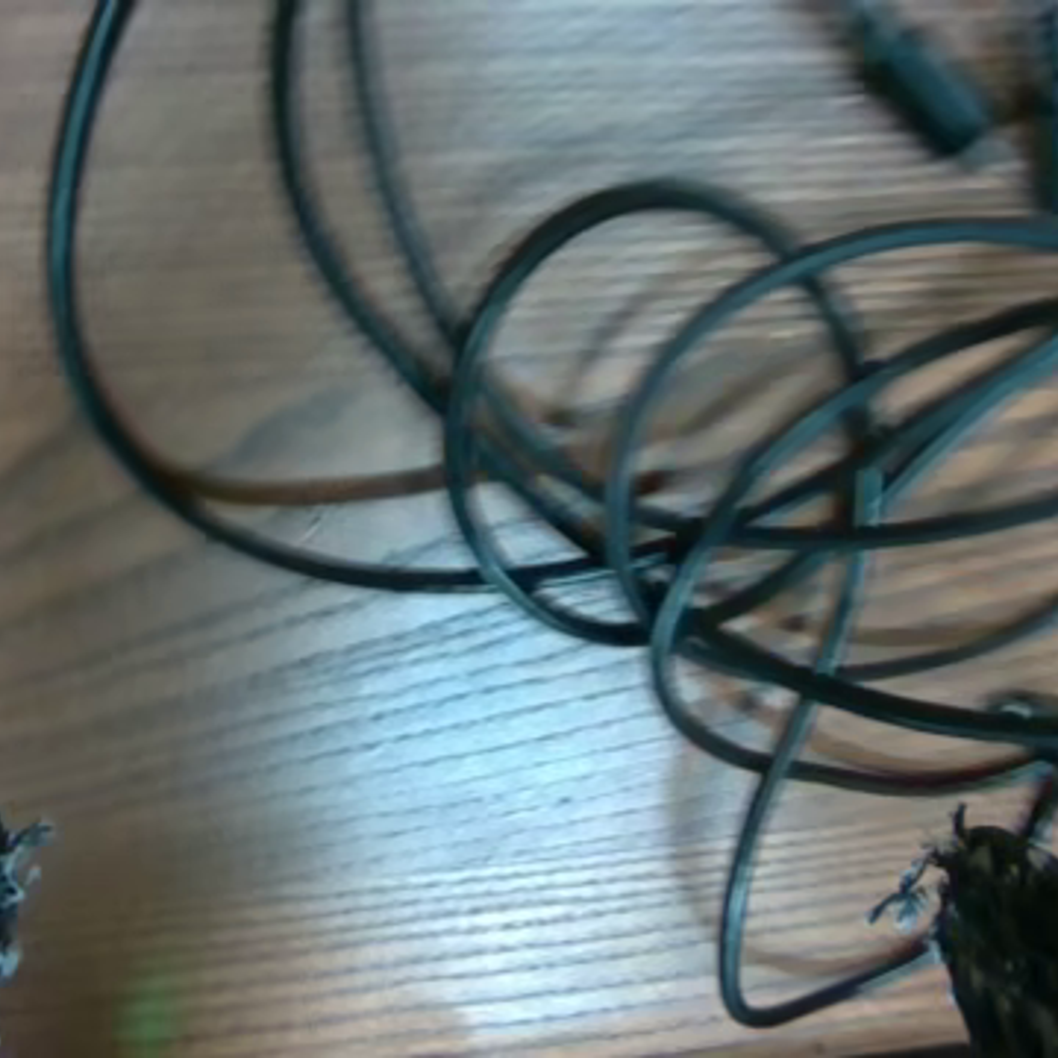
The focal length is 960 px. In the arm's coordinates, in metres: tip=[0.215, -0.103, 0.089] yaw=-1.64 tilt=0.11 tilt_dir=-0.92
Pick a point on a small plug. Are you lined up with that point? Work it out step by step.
Small plug: at (915, 77)
Spot straight below the gripper: (442, 509)
Offset right in the image ≈ 0.079 m
Offset up in the image ≈ 0.079 m
Image right, in the arm's axes = (cos(yaw), sin(yaw)) = (cos(-1.64), sin(-1.64)) = (-0.069, -0.998)
Image up, in the arm's axes = (-sin(yaw), cos(yaw)) = (0.998, -0.069)
Move = offset right * image right + offset up * image up = 0.079 * (-0.069, -0.998) + 0.079 * (0.998, -0.069) = (0.073, -0.084) m
Goal = tip + move = (0.215, -0.103) + (0.073, -0.084) = (0.288, -0.187) m
Length of the move = sqrt(0.073^2 + (-0.084)^2) = 0.111 m
Lined up (within 0.02 m)? 0.111 >= 0.02, so no
